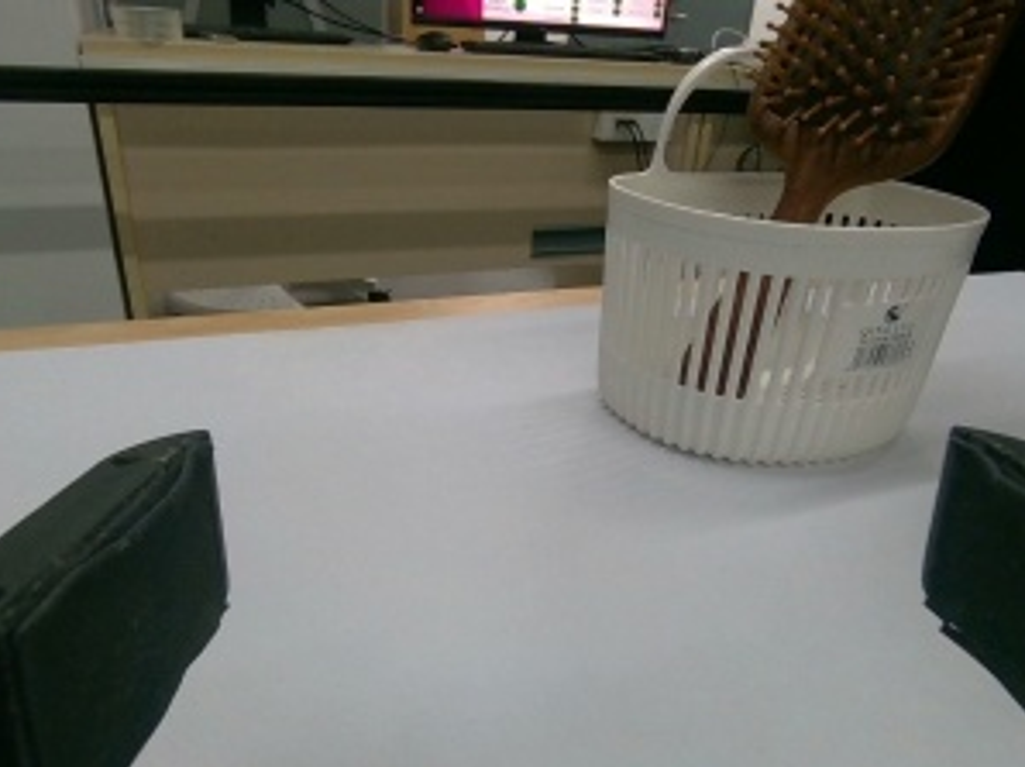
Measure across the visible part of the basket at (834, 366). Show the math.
Real size ≈ 15.7 cm
Opposite edges: (611, 179), (917, 396)
Apparent size = √((917 − 611)² + (396 − 179)²) = 375 px
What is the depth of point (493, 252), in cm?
158.4
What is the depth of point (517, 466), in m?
0.301
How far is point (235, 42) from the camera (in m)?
1.278
